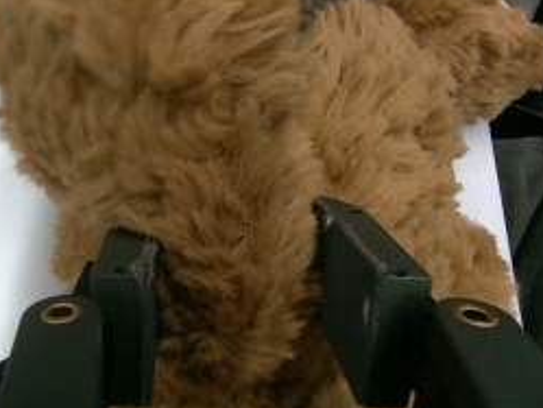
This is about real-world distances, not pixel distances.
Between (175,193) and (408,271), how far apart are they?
0.137ft

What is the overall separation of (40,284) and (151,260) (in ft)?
0.462

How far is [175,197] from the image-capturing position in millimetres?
87

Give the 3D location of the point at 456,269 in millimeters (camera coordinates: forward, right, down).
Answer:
(165, 59, 21)

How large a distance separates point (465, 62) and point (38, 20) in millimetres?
158

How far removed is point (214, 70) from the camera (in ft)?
0.280

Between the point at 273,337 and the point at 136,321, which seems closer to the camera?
the point at 136,321

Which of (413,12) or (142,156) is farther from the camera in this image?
(413,12)

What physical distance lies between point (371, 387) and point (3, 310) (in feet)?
0.567

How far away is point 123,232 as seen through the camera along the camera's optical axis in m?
0.089

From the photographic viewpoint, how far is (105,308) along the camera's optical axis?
72mm

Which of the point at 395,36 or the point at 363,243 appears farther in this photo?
the point at 395,36

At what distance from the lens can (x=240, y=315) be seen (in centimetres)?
9.2

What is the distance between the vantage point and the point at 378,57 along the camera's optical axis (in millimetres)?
158

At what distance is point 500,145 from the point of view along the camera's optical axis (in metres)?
0.386

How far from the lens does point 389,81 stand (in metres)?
0.156

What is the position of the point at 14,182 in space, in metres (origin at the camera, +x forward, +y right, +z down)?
(0.210, -0.123, -0.010)
